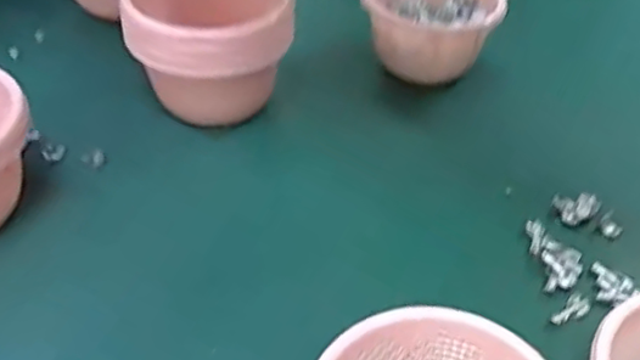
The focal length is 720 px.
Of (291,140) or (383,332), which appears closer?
(383,332)

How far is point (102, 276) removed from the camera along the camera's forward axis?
0.54 metres

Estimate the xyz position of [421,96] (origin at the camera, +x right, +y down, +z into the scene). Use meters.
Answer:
(0.109, -0.089, 0.758)

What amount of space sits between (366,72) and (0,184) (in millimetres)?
394

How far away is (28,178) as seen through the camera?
62.8 cm

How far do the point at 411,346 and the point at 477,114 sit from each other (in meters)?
0.35

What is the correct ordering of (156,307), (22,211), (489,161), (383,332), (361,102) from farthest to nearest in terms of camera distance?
(361,102)
(489,161)
(22,211)
(156,307)
(383,332)

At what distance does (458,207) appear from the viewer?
0.63 metres

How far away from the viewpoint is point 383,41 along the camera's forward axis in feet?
2.39

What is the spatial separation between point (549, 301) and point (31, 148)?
46.6 centimetres

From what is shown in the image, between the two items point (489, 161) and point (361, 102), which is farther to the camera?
point (361, 102)

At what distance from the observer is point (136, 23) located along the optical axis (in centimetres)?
63.6

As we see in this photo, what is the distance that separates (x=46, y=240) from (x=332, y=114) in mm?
294

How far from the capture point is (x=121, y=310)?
0.52m

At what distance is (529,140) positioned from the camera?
70.7cm

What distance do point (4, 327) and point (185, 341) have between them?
124mm

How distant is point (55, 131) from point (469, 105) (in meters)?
0.41

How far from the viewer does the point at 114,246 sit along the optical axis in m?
0.56

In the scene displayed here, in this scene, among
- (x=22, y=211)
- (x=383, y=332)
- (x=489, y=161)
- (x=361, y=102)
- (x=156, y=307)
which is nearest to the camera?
(x=383, y=332)

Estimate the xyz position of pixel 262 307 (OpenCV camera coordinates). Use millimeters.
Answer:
(-42, 94, 536)

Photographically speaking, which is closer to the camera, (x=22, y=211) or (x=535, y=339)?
(x=535, y=339)

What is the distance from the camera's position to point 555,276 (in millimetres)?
563

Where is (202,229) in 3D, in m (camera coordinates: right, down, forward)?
(-0.091, 0.039, 0.574)
